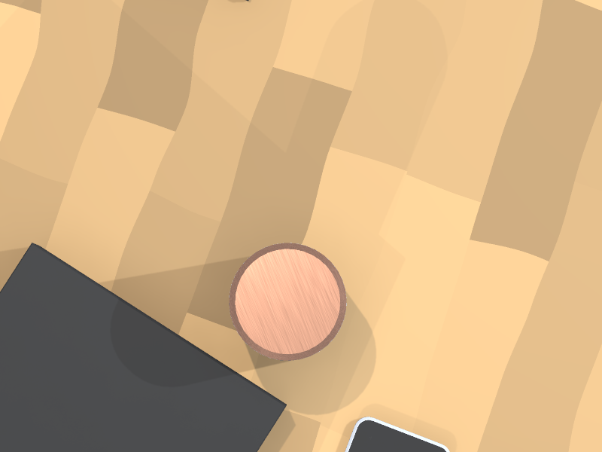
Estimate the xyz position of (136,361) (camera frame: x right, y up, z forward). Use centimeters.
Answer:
(-10.8, -9.0, 141.6)

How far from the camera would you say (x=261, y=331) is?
4.421 ft

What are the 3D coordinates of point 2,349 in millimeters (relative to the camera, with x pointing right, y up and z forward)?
(-197, -82, 1417)

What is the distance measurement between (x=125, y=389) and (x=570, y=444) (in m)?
0.303

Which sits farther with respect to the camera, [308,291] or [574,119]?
[574,119]

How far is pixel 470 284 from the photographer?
145.9cm

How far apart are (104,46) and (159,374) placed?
23.0 centimetres

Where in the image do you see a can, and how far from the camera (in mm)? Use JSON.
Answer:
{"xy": [287, 301], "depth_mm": 1348}

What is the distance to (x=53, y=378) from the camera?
1416mm

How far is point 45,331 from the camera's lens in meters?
1.417

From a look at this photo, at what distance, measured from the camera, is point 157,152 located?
1464 millimetres

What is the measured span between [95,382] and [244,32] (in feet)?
0.851

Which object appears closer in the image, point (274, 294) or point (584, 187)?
point (274, 294)

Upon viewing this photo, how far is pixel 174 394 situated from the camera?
1415 millimetres

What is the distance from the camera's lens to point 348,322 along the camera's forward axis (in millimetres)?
1458

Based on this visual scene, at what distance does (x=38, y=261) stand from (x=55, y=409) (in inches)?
3.85

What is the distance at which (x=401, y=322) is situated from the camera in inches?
57.39
